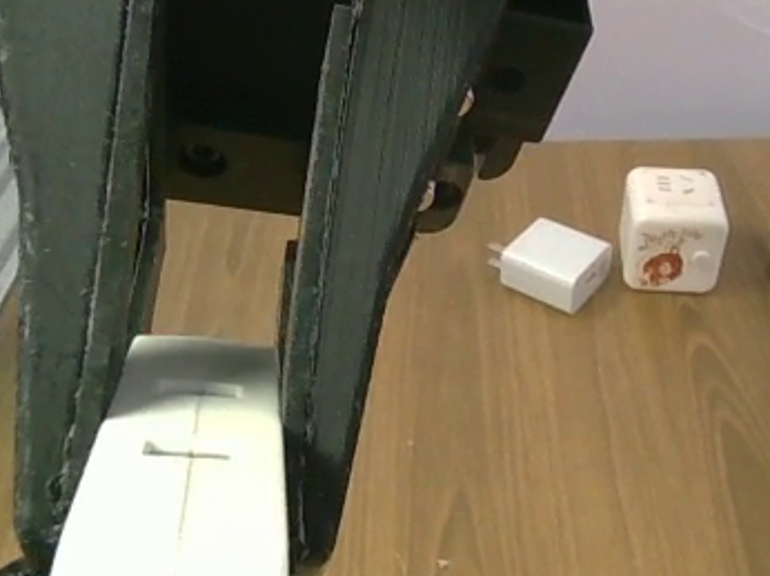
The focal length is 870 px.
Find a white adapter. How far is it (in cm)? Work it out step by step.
Pixel: (559, 265)
Endpoints: (509, 246), (602, 283)
Size in pixels = sqrt((602 - 509)^2 + (283 - 246)^2) = 100 px
Actual size ≈ 6.1 cm
Distance from the camera = focal length * actual size / size in pixels = 870 * 6.1 / 100 = 53.1 cm
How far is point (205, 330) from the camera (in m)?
0.51
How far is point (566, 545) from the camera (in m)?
0.40
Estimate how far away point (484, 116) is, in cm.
14.8
